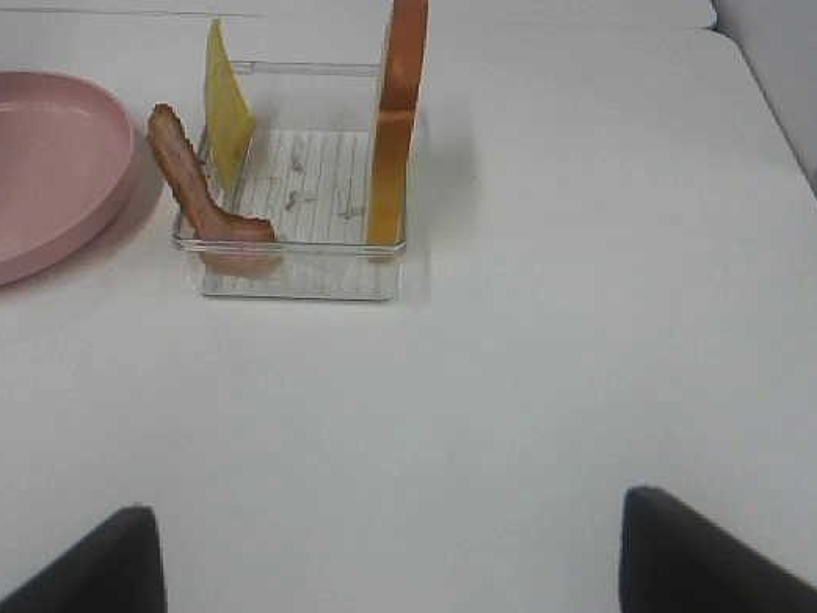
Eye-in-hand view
In the left-right direction, how far is the pink-brown bacon slice from the fingers, in inches? Return JSON. Positive means right. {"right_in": -4.2}
In this camera frame, is the pink-brown bacon slice above or below where the gripper is pointing, i.e. should it move up or down? Return JSON. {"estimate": "up"}
How far must I push the gripper forward so the fingertips line up with the pink-brown bacon slice, in inches? Return JSON. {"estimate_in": 13.8}
